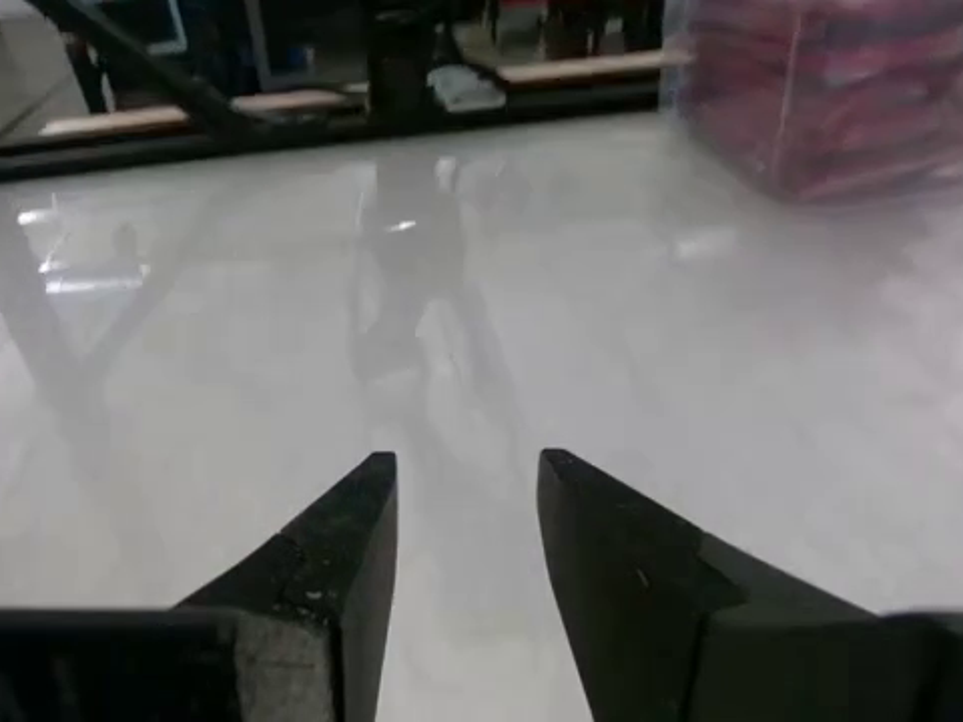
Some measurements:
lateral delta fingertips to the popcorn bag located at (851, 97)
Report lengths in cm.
right by 22.5
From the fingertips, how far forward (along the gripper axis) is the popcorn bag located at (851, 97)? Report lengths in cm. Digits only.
27.0
